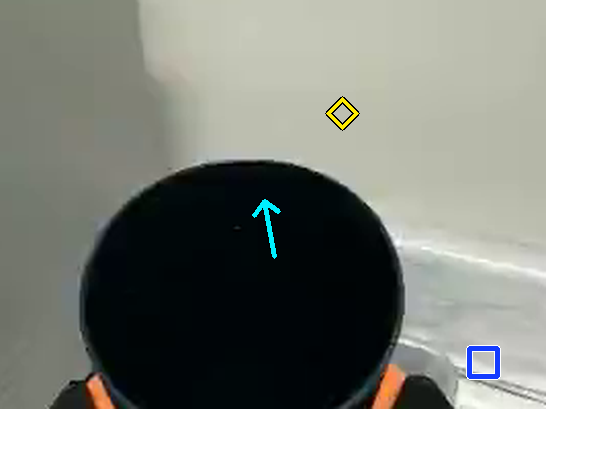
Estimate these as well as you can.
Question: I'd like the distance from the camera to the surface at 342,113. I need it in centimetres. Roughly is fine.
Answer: 37

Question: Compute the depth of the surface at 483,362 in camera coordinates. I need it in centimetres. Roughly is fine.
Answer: 38

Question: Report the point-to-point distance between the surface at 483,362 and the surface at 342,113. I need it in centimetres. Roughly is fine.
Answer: 22

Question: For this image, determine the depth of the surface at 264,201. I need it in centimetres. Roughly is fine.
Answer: 14

